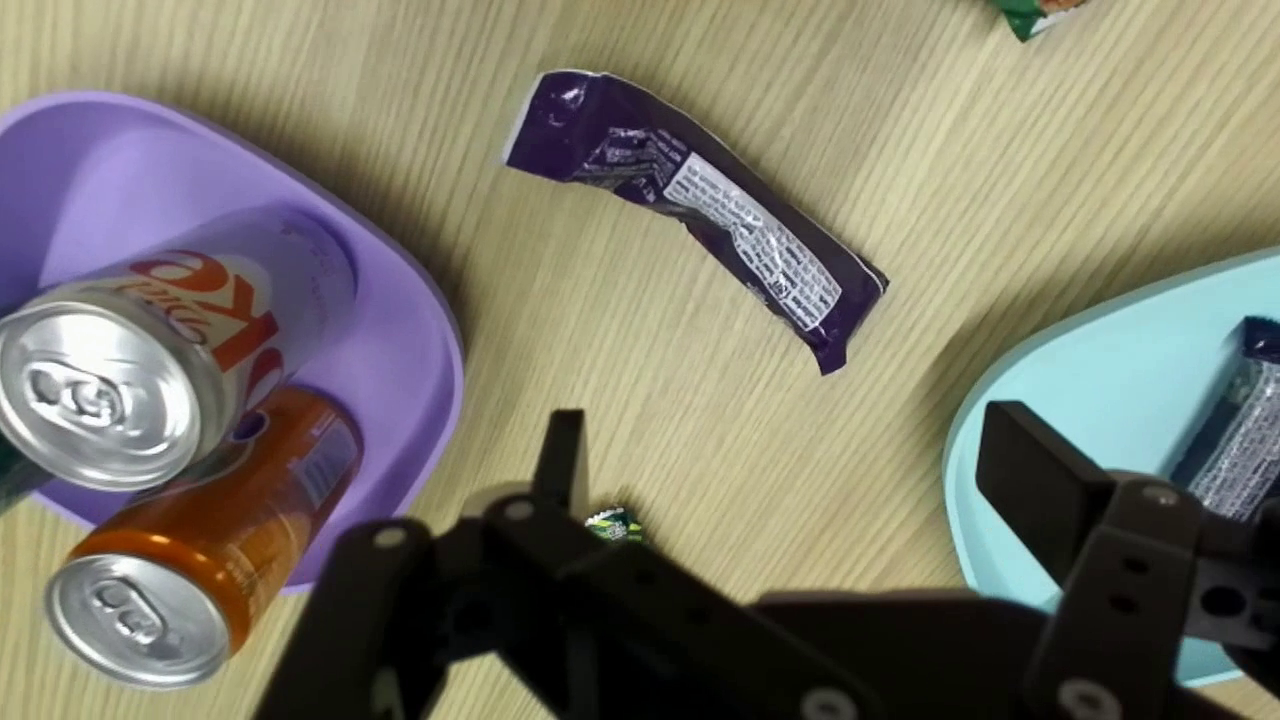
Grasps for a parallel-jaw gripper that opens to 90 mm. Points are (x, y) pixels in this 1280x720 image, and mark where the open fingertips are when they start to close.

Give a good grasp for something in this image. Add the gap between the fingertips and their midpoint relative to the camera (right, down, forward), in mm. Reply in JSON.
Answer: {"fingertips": [[672, 260], [766, 132]], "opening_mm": 56, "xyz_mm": [25, -54, 258]}

